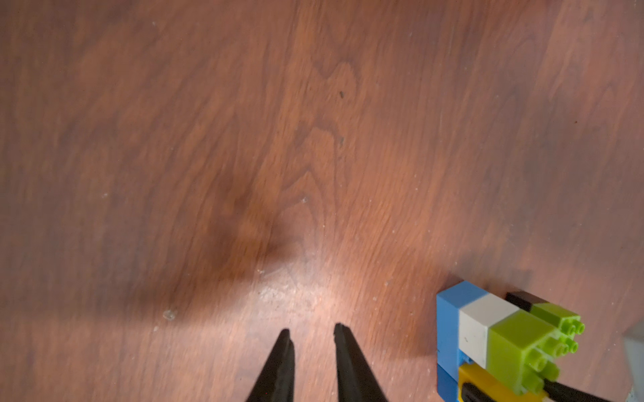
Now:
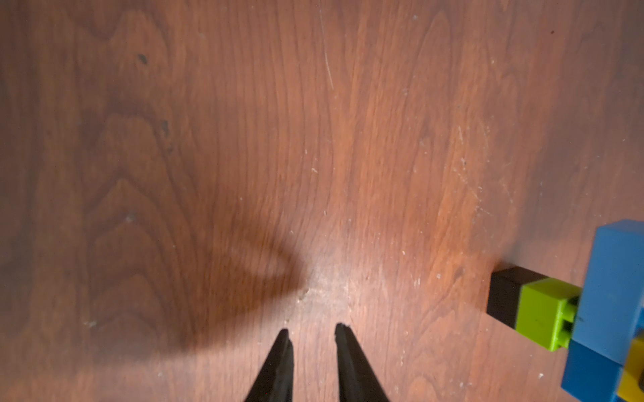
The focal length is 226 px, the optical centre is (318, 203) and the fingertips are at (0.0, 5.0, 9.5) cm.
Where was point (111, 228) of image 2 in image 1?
[292, 205]
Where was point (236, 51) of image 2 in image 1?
[393, 99]
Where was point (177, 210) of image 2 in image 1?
[332, 201]
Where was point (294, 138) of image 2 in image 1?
[411, 165]
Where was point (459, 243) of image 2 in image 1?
[490, 264]
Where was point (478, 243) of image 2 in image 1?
[502, 267]
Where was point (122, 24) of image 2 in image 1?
[337, 70]
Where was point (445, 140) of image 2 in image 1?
[498, 185]
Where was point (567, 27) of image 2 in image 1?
[584, 120]
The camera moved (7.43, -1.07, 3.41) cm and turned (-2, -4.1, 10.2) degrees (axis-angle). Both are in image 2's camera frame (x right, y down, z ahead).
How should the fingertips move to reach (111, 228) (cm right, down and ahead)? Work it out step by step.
Match in image 1: (292, 205)
Lens distortion: small
Corrected for the turn = (292, 205) rotated by (2, 4.1, -10.2) degrees = (308, 200)
Parallax in x = 308 - 111 = 197 px
Pixels from centre = 308 - 318 = -10 px
Depth = (focal length * move right - pixels from centre * move ahead) / parallax = (226 * 7.43 - (-10) * 3.41) / 197 = (1679.18 - (-34.1)) / 197 = 1713.28 / 197 = 8.7 cm
Right of the camera = (x - centre x) * depth / focal length = (111 - 318) * 8.7 / 226 = -8.0 cm
Down from the camera = (y - centre y) * depth / focal length = (228 - 203) * 8.7 / 226 = 1.0 cm
From the fingertips = (right, down, depth) - fingertips = (-8.0, 1.0, 8.7) - (0.0, 5.0, 9.5) = (-8.0, -4.0, -0.8) cm
Is that point where the fingertips would close? no
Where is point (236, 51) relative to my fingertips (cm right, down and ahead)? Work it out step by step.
Match in image 1: (393, 99)
Lens distortion: small
Corrected for the turn = (393, 99) rotated by (2, 4.1, -10.2) degrees = (391, 73)
Parallax in x = 391 - 236 = 155 px
Pixels from centre = 391 - 318 = 73 px
Depth = (focal length * move right - pixels from centre * move ahead) / parallax = (226 * 7.43 - 73 * 3.41) / 155 = (1679.18 - 248.93) / 155 = 1430.25 / 155 = 9.2 cm
Right of the camera: about -3.4 cm
Down from the camera: about -5.9 cm
From the fingertips = (right, down, depth) - fingertips = (-3.4, -5.9, 9.2) - (0.0, 5.0, 9.5) = (-3.4, -10.9, -0.3) cm
Is that point where the fingertips would close? no
